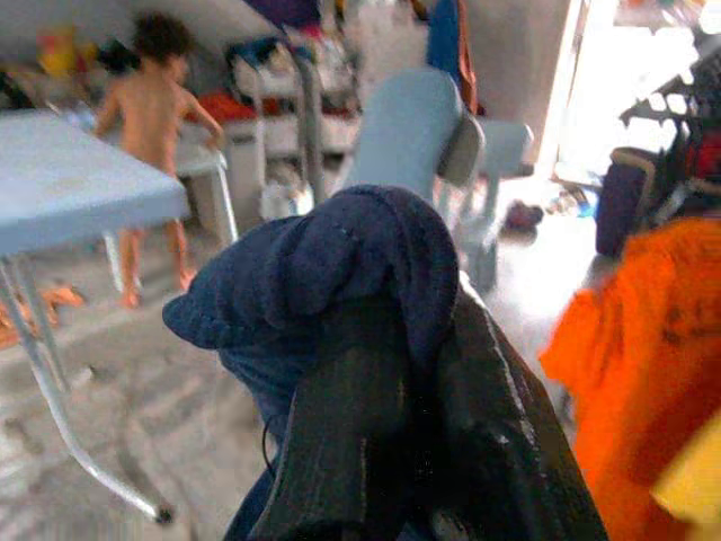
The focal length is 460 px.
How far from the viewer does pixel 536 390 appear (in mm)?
66

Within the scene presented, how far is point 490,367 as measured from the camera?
0.063 metres

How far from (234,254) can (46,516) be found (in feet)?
3.775

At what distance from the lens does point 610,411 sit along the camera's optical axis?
1.911ft

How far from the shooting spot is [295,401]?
0.211ft

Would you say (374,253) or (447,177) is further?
(447,177)

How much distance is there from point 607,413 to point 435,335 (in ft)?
2.060

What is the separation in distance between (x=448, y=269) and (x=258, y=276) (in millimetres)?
37

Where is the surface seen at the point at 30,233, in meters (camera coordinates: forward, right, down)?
(0.519, -0.377, -0.036)

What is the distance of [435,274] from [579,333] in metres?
0.590

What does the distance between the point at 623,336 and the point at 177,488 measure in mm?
923

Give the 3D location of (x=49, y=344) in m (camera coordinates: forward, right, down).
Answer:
(0.909, -0.625, 0.157)

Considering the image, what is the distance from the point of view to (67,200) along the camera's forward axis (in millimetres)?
569

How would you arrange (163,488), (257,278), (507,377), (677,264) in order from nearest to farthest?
(507,377), (257,278), (677,264), (163,488)

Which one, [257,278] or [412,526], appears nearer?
[412,526]

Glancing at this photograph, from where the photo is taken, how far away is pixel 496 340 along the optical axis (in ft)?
0.230

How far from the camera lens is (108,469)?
3.326ft

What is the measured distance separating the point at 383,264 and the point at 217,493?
1074 mm

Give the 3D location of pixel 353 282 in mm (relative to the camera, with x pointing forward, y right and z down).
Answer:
(78, -1, 3)

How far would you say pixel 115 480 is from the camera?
35.95 inches

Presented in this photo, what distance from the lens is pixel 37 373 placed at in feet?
2.906

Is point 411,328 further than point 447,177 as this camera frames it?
No

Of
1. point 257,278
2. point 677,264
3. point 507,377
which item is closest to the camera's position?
point 507,377
